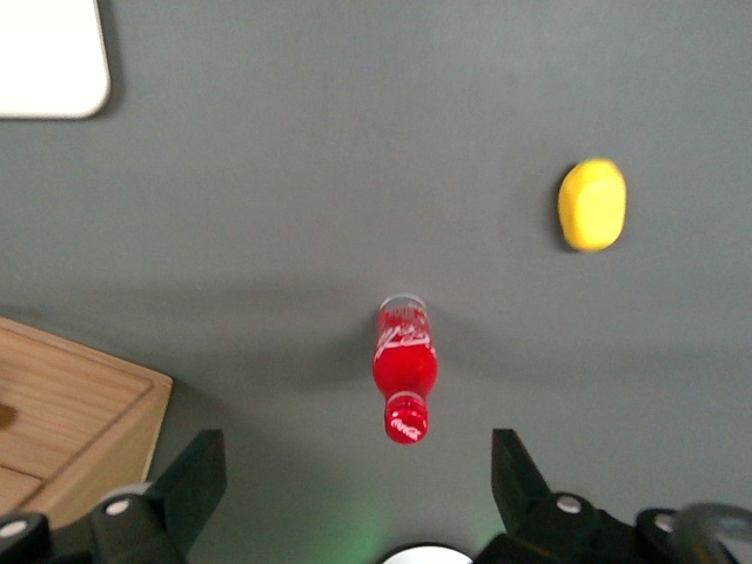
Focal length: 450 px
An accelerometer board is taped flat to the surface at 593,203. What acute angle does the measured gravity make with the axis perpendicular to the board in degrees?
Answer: roughly 7 degrees
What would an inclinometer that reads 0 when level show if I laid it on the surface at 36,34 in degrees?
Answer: roughly 0 degrees
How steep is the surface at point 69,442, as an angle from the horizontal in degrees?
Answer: roughly 90 degrees
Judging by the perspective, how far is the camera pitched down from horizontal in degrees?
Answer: roughly 74 degrees
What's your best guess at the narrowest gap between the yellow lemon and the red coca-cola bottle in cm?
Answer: roughly 14.3 cm
